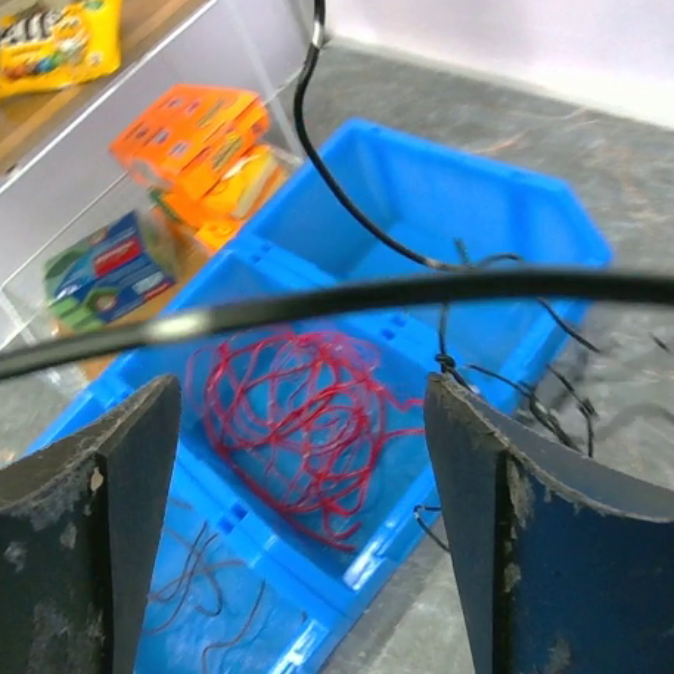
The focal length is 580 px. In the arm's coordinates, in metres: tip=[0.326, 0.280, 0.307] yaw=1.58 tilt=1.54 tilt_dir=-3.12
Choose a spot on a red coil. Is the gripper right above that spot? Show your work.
Red coil: pixel (297, 409)
Going straight down, the gripper lands at: (455, 608)
Offset right in the picture ≈ -0.105 m
Offset up in the picture ≈ 0.160 m
Picture right, in the arm's axes = (cos(yaw), sin(yaw)) = (cos(1.58), sin(1.58)) = (-0.009, 1.000)
Picture up, in the arm's axes = (-sin(yaw), cos(yaw)) = (-1.000, -0.009)
Move = offset right * picture right + offset up * picture up = -0.105 * (-0.009, 1.000) + 0.160 * (-1.000, -0.009) = (-0.159, -0.106) m
Goal = tip + move = (0.326, 0.280) + (-0.159, -0.106) = (0.167, 0.174) m
Length of the move = sqrt((-0.159)^2 + (-0.106)^2) = 0.191 m
Lined up (within 0.02 m)? 0.191 >= 0.02, so no
